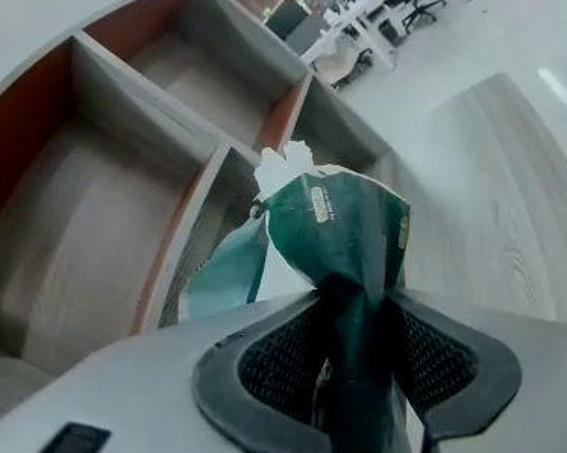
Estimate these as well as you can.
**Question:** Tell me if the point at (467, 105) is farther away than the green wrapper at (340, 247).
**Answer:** Yep

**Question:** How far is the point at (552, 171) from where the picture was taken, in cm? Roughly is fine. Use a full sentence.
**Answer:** The point at (552, 171) sits 18 centimeters from the camera.

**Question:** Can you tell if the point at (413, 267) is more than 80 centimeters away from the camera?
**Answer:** Nope

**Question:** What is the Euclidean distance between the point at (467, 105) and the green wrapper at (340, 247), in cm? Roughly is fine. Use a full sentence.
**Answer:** In the real scene, the point at (467, 105) and the green wrapper at (340, 247) are separated by 51 centimeters, point to point.

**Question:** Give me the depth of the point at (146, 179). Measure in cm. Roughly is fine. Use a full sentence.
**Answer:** The camera is separated from the point at (146, 179) by 32 centimeters.

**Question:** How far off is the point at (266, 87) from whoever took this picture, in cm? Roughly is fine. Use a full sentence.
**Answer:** From the viewpoint of this photo, the point at (266, 87) is 44 centimeters away.

